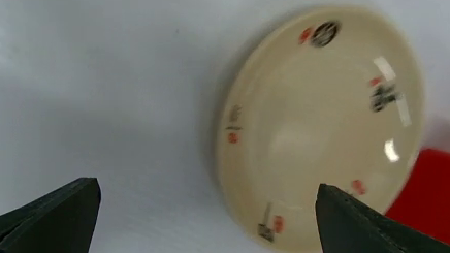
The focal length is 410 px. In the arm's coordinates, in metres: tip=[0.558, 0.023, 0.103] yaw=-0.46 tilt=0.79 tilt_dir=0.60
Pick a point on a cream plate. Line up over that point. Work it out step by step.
Cream plate: at (325, 102)
Where the gripper would land: (148, 150)
Gap right in the image ≈ 0.110 m
Gap up in the image ≈ 0.021 m
Image right, in the arm's axes = (cos(yaw), sin(yaw)) = (cos(-0.46), sin(-0.46)) = (0.896, -0.444)
Image up, in the arm's axes = (-sin(yaw), cos(yaw)) = (0.444, 0.896)
Move = gap right × image right + gap up × image up = 0.110 × (0.896, -0.444) + 0.021 × (0.444, 0.896) = (0.108, -0.030) m
New position = tip + move = (0.558, 0.023) + (0.108, -0.030) = (0.666, -0.007) m
Length of the move = √(0.108² + (-0.030)²) = 0.112 m
Lined up before the move (within 0.02 m)? 0.112 ≥ 0.02, so no
